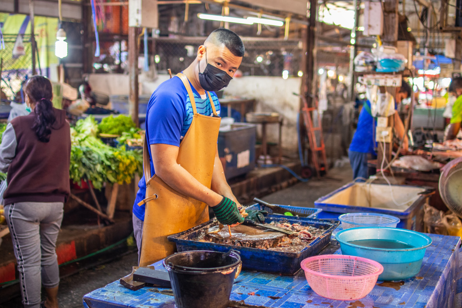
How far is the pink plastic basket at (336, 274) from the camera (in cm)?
188.4
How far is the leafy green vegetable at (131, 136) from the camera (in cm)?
618.8
